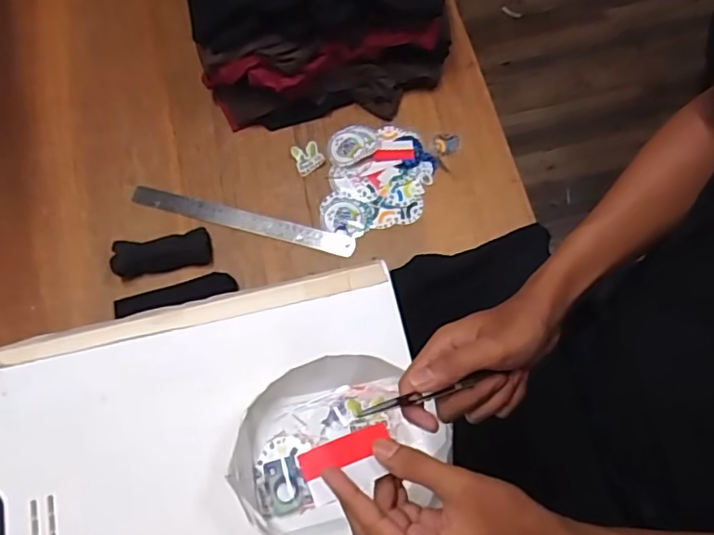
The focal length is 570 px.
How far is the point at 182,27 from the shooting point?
928 mm

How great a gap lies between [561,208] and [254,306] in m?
1.25

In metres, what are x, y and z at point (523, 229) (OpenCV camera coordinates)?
(0.237, -0.054, 0.792)

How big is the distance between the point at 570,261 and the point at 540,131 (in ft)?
4.64

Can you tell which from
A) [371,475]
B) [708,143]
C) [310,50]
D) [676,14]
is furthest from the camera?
[676,14]

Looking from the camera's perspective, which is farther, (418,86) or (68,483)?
(418,86)

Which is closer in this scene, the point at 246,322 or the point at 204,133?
the point at 246,322

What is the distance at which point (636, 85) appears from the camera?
1740 mm

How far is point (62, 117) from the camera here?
925 millimetres

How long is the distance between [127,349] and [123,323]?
0.03 m

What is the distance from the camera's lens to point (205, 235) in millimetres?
817

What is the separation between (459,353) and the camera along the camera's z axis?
400 mm

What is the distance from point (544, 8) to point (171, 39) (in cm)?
143.6

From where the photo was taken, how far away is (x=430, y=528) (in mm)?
372

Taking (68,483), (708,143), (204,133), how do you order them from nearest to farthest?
(708,143) → (68,483) → (204,133)

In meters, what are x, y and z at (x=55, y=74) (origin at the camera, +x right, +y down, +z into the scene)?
(-0.447, -0.287, 0.947)

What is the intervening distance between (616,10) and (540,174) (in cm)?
72.3

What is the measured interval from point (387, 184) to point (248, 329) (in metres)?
0.33

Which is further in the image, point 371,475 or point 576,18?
point 576,18

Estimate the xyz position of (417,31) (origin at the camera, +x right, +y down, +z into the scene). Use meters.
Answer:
(0.088, -0.323, 0.806)

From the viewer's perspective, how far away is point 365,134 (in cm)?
85.9

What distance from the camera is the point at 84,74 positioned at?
3.106 feet

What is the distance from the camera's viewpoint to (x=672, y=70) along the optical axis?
172.9cm
